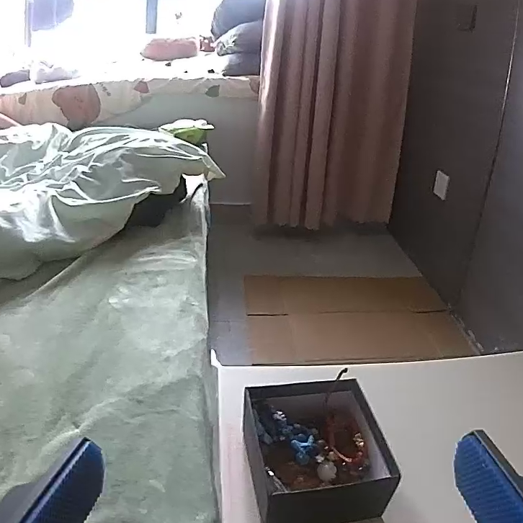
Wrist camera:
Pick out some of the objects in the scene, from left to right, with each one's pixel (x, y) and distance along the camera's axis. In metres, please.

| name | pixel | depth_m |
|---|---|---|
| dark cushion | [243, 63] | 1.648 |
| dark cushion | [246, 37] | 1.569 |
| flattened cardboard box | [291, 320] | 1.389 |

